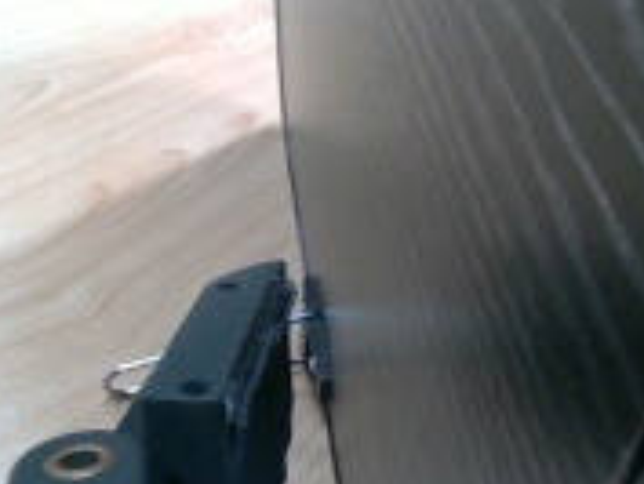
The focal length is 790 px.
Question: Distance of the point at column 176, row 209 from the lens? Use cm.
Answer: The camera sees the point at column 176, row 209 at a depth of 32.5 centimeters.

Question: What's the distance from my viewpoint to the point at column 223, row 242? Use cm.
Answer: The point at column 223, row 242 is at a depth of 32.2 centimeters.

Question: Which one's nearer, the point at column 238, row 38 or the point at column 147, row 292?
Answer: Between the point at column 238, row 38 and the point at column 147, row 292, the one that comes first in depth is the point at column 147, row 292.

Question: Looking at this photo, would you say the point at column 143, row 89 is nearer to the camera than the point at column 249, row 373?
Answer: No

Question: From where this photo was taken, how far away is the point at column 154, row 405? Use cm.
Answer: From the lens, the point at column 154, row 405 is about 8.2 centimeters away.

